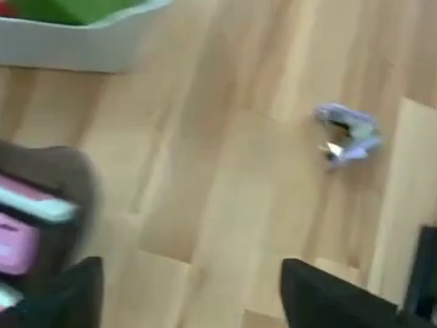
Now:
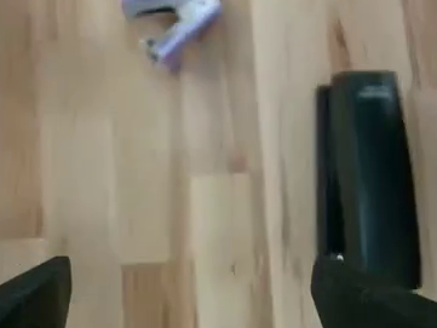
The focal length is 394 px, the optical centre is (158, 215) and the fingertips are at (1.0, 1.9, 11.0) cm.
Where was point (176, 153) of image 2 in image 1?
[313, 232]
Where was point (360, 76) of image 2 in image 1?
out of view
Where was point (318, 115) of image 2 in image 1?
[419, 246]
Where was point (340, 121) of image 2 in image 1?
out of view
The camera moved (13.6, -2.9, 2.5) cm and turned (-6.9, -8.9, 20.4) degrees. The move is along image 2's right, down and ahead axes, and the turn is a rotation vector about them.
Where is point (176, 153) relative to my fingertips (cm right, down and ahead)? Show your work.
In image 1: (313, 232)
Lens distortion: small
Without the rotation = (313, 232) rotated by (6.9, 8.9, -20.4) degrees = (377, 113)
Disparity in x = 377 - 176 = 201 px
Pixels from centre = 377 - 158 = 219 px
Depth = (focal length × move right - pixels from centre × move ahead) / disparity = (394 × 13.6 - 219 × 2.5) / 201 = (5358.4 - 547.5) / 201 = 4810.9 / 201 = 23.9 cm
Right of the camera = (x - centre x) × depth / focal length = (176 - 158) × 23.9 / 394 = 1.1 cm
Down from the camera = (y - centre y) × depth / focal length = (153 - 215) × 23.9 / 394 = -3.8 cm
From the fingertips = (right, down, depth) - fingertips = (1.1, -3.8, 23.9) - (1.0, 1.9, 11.0) = (0.1, -5.7, 12.9) cm
Between the fingers? no
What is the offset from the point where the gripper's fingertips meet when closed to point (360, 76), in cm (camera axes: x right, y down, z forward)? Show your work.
In image 1: out of view, so can't triangulate
Depth ≈ 20.3 cm
Right of the camera = (x - centre x) × depth / focal length = (360 - 158) × 20.3 / 394 = 10.4 cm
Down from the camera = (y - centre y) × depth / focal length = (76 - 215) × 20.3 / 394 = -7.2 cm
From the fingertips = (right, down, depth) - fingertips = (10.4, -7.2, 20.3) - (1.0, 1.9, 11.0) = (9.4, -9.1, 9.3) cm
Between the fingers? no
